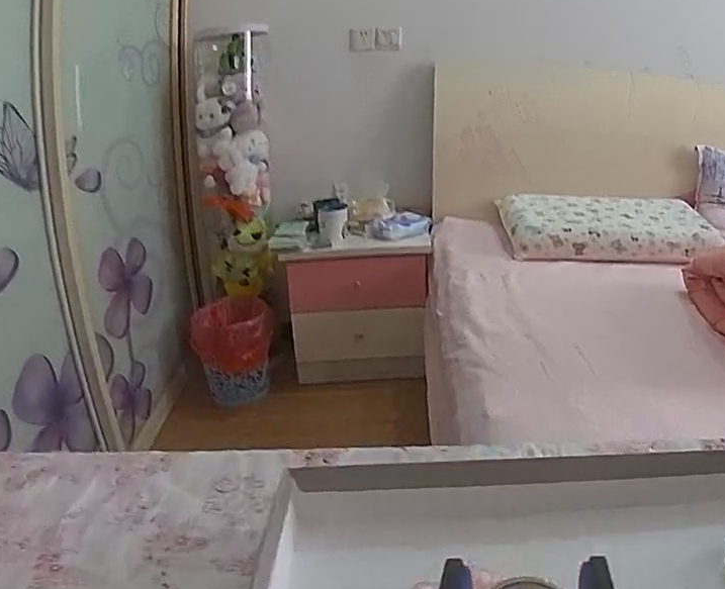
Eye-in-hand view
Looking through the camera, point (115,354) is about 5 feet away.
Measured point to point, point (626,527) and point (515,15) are 7 feet apart.
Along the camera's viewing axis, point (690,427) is 3 feet out.
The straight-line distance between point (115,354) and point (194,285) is 2 feet.
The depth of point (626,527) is 1 foot.
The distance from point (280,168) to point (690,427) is 5 feet.
